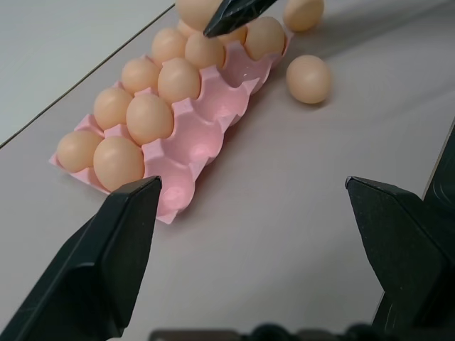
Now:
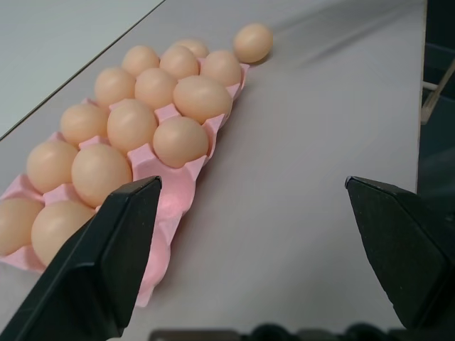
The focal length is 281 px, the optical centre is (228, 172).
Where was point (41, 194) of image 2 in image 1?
[102, 130]
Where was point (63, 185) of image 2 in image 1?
[119, 125]
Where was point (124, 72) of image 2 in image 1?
[177, 33]
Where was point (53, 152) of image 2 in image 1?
[114, 97]
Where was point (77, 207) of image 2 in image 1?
[128, 142]
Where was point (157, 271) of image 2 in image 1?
[182, 202]
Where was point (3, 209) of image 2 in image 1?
[75, 138]
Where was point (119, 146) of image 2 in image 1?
[166, 98]
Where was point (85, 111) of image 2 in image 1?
[142, 65]
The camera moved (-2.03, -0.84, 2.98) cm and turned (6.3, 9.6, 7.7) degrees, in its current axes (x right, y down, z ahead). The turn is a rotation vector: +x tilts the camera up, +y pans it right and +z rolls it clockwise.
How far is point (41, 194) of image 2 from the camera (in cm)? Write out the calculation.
Match in image 1: (102, 130)
Lens distortion: small
Corrected for the turn = (102, 130) rotated by (-6.3, -9.6, -7.7) degrees = (39, 181)
Shift in y = 181 - 194 = -13 px
Pixels from centre = 181 - 172 = 9 px
Depth = (focal length × move down - pixels from centre × move ahead) / shift = (281 × (-0.84) - 9 × 2.98) / (-13) = (-236.04 - 26.82) / (-13) = -262.86 / (-13) = 20.2 cm
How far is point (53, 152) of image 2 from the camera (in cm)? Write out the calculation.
Match in image 1: (114, 97)
Lens distortion: small
Corrected for the turn = (114, 97) rotated by (-6.3, -9.6, -7.7) degrees = (50, 144)
Shift in y = 144 - 152 = -8 px, too small to triangulate
Depth by eye ≈ 19.3 cm
